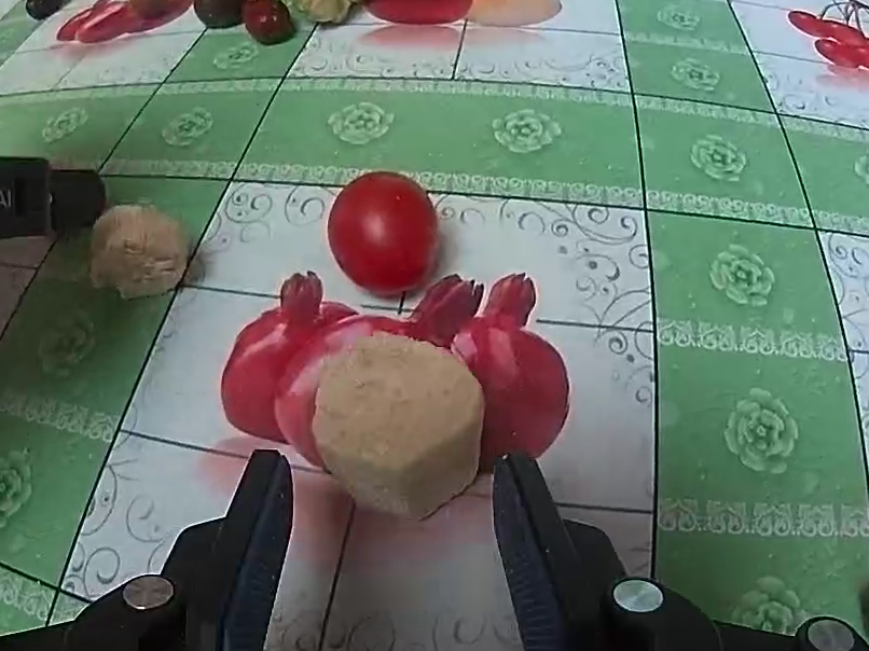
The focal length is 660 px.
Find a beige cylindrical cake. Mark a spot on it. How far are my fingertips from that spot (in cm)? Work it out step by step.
Where the fingertips would meet: pixel (390, 479), depth ≈ 12.9 cm
Beige cylindrical cake: pixel (399, 412), depth ≈ 12.0 cm
Forward = object depth - fingertip depth = 12.0 - 12.9 = -0.9 cm
Right of the fingertips ≈ 0.2 cm
Down from the fingertips ≈ -1.5 cm
Straight-line distance = √(forward² + right² + down²) = √((-0.9)² + 0.2² + (-1.5)²) = 1.8 cm
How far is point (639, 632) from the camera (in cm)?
6.8
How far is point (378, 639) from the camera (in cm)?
12.4
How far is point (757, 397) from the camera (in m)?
0.145
